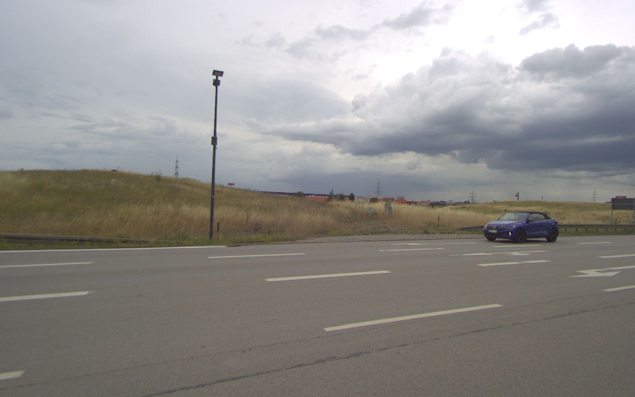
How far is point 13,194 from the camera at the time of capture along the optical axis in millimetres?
20074

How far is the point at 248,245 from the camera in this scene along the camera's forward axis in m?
12.7

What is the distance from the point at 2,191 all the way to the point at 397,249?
23036mm

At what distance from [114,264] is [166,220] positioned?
10.3m

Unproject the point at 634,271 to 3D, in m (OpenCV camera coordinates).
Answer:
(7.91, 1.75, 8.61)

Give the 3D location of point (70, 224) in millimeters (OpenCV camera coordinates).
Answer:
(-11565, 1163, 16406)

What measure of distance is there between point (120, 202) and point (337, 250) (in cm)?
1583

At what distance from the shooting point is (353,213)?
27.6m

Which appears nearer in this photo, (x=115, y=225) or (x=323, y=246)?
(x=323, y=246)

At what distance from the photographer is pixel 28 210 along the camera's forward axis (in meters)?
17.5

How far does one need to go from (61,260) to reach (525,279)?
11049 millimetres

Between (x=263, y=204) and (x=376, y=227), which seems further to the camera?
(x=263, y=204)

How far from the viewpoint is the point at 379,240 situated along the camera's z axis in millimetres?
15392

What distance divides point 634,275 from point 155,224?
1812 cm

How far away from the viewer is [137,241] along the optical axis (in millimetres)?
13008

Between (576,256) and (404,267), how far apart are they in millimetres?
6795

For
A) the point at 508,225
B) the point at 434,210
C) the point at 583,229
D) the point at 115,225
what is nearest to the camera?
the point at 115,225

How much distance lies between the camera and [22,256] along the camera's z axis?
31.5 ft

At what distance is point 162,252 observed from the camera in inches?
422

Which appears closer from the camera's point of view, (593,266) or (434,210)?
(593,266)

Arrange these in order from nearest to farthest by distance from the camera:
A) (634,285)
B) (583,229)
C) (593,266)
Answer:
1. (634,285)
2. (593,266)
3. (583,229)

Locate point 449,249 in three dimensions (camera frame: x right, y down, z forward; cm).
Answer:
(476, 176, 1245)

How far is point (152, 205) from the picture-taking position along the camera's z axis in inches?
753
